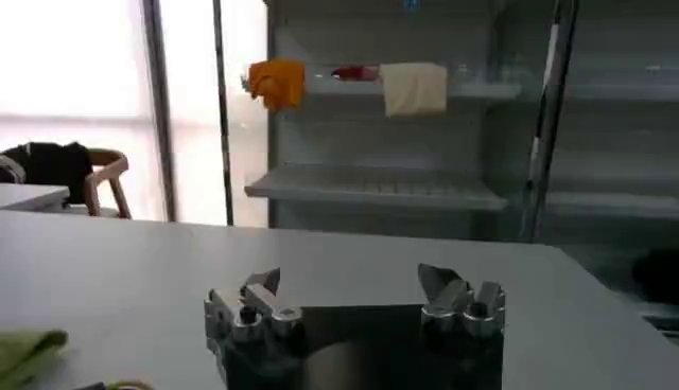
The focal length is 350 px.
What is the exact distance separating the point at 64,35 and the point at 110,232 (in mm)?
1852

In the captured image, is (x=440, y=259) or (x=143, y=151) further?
(x=143, y=151)

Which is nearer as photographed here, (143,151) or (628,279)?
(628,279)

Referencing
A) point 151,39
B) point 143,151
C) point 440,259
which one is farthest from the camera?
point 143,151

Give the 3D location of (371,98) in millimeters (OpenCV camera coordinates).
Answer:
(119, -436, 1478)

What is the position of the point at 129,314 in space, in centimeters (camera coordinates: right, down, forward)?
(-25.7, 13.5, 41.9)

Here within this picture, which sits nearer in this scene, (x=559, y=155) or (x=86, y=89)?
(x=559, y=155)

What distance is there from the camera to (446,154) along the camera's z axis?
59.43 inches

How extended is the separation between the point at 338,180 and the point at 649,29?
46.01 inches

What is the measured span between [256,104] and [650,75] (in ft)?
5.22

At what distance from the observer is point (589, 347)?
38.0 cm

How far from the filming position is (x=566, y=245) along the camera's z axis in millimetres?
1468

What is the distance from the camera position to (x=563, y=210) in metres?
1.16

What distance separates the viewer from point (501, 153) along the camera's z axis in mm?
1279

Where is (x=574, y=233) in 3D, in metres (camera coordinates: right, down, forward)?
(0.964, 0.133, 1.453)

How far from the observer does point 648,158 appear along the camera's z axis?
1.38m

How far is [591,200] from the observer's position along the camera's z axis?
1190 millimetres

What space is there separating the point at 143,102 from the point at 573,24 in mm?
1958

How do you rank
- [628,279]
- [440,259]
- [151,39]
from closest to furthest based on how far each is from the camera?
[440,259]
[628,279]
[151,39]

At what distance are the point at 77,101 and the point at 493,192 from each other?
87.05 inches

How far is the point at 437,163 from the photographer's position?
1.53m

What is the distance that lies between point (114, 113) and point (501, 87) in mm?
1970

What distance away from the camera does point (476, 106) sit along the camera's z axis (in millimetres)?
1439
